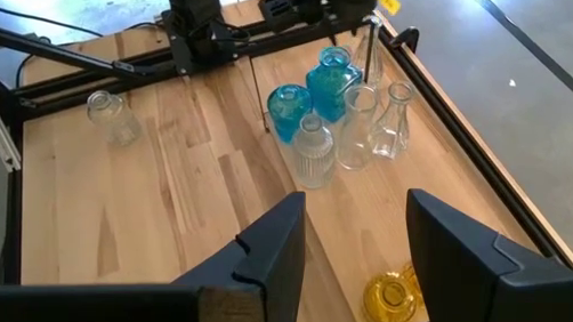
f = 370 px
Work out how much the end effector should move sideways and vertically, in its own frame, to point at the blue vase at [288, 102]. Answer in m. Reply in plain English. The in-plane displacement from the gripper axis to the blue vase at [288, 102] amounts to 0.061m left and 0.080m down.
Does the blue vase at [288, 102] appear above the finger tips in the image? Yes.
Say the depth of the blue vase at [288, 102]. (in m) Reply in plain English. The photo places the blue vase at [288, 102] at a depth of 0.543m.
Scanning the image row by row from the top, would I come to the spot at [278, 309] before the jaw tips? No.
